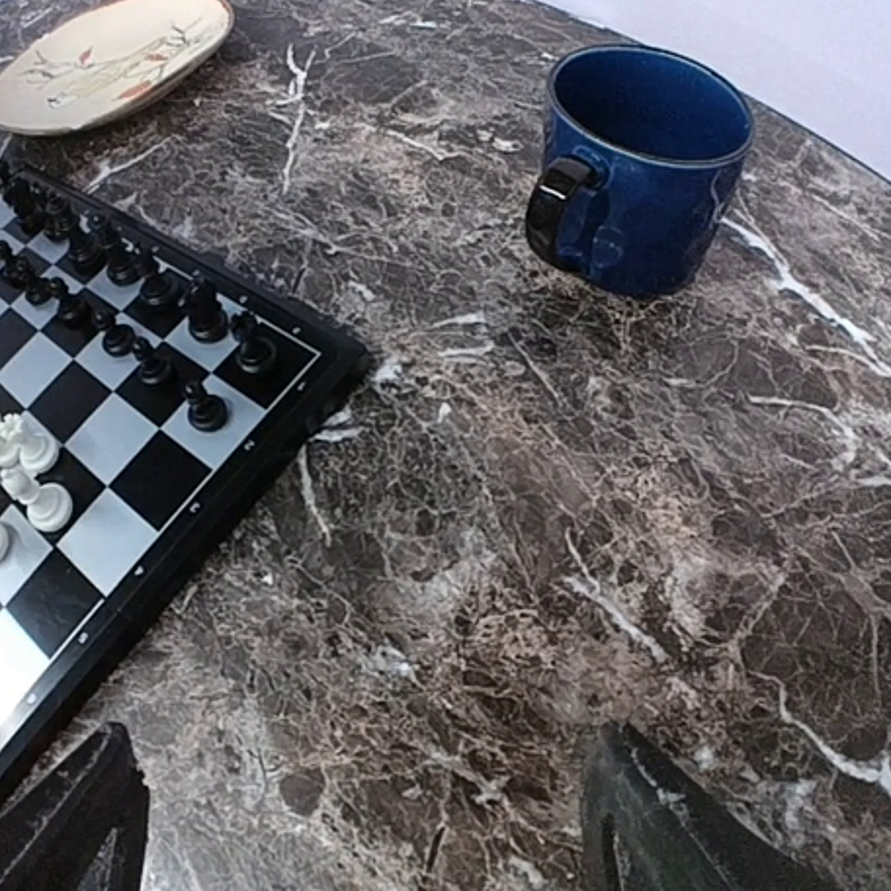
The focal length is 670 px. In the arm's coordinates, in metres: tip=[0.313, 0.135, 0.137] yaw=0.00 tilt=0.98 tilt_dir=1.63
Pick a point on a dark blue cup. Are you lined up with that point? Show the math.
Dark blue cup: pixel (645, 129)
Where the gripper would land if lowered vertically: (399, 770)
Offset right in the image ≈ 0.131 m
Offset up in the image ≈ 0.260 m
Image right, in the arm's axes = (cos(yaw), sin(yaw)) = (cos(0.00), sin(0.00)) = (1.000, 0.000)
Image up, in the arm's axes = (-sin(yaw), cos(yaw)) = (0.000, 1.000)
Move = offset right * image right + offset up * image up = 0.131 * (1.000, 0.000) + 0.260 * (0.000, 1.000) = (0.131, 0.260) m
Goal = tip + move = (0.313, 0.135) + (0.131, 0.260) = (0.444, 0.395) m
Distance to move = sqrt(0.131^2 + 0.260^2) = 0.291 m
Lined up (within 0.02 m)? 0.291 >= 0.02, so no
